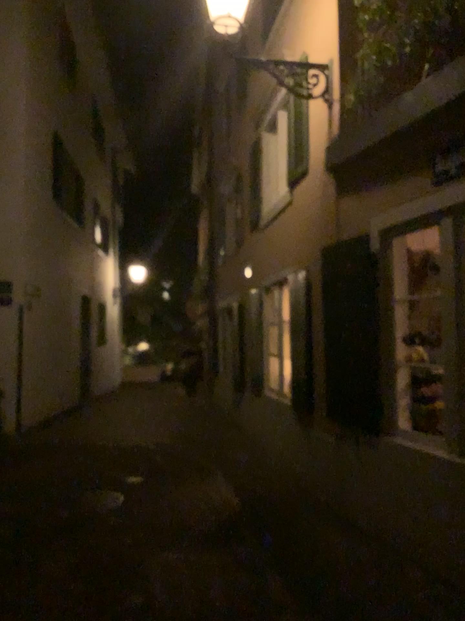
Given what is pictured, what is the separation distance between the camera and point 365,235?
4.16 meters

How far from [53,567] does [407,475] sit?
253 centimetres

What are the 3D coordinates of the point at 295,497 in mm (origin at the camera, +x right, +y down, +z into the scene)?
(602, 1819, 4957)

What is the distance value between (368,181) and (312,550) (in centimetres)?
279

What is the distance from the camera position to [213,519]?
15.1 ft

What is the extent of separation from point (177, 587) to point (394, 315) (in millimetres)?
2408

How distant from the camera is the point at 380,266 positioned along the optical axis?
3.96 metres

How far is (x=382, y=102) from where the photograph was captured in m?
3.81

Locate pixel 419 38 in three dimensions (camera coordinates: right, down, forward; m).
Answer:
(1.14, -1.61, 3.21)

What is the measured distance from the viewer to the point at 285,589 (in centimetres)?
329

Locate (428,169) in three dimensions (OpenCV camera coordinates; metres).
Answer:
(1.29, -0.87, 3.44)

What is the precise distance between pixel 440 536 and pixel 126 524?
2.60 metres

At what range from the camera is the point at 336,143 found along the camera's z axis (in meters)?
4.39

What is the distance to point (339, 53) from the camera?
181 inches

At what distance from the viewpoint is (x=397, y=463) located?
3676 millimetres

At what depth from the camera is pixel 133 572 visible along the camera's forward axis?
140 inches
